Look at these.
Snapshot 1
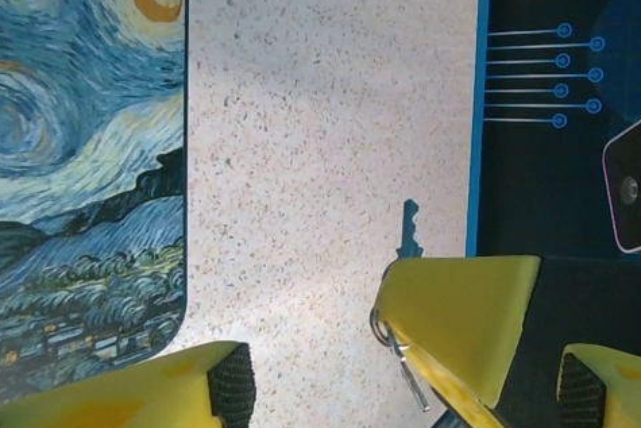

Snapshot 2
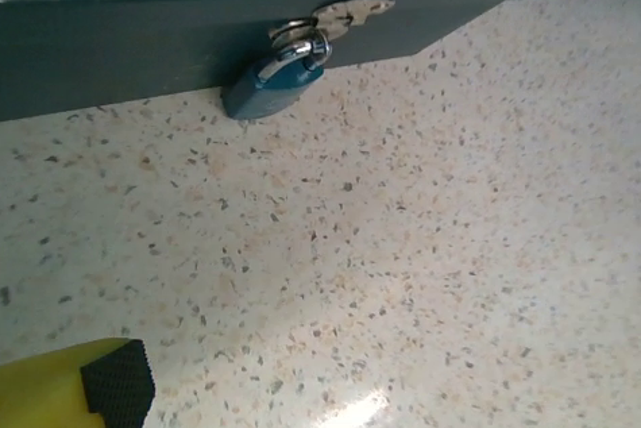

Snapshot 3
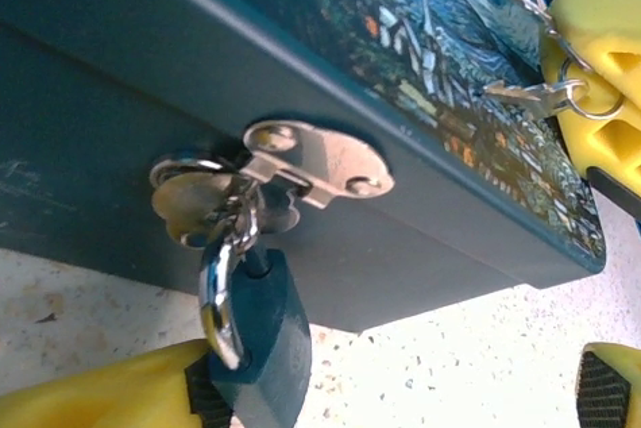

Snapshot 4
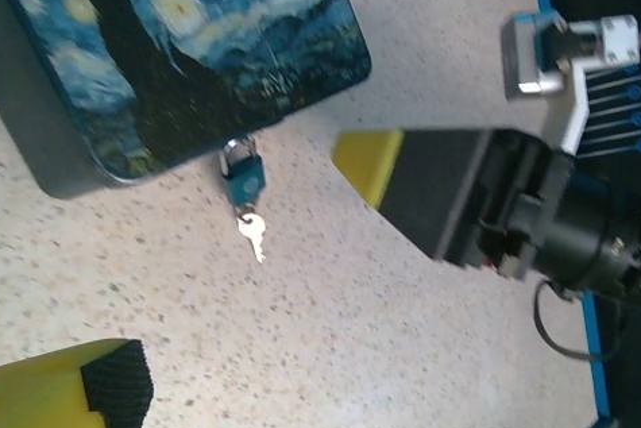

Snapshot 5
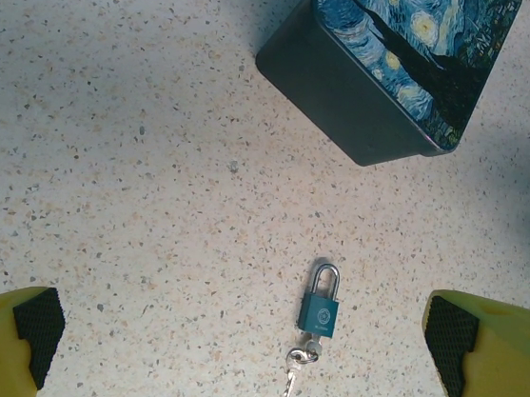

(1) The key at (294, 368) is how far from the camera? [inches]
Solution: 9.7
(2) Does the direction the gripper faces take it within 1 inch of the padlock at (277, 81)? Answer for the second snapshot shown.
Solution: no
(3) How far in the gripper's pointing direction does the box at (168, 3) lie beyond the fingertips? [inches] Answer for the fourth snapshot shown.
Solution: 6.4
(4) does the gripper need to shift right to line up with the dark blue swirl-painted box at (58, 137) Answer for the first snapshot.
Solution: no
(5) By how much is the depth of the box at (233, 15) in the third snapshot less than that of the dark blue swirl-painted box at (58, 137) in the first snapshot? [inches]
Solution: 3.1
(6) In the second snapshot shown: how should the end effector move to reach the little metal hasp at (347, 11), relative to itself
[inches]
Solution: left: 0.6, then up: 2.0, then forward: 2.5
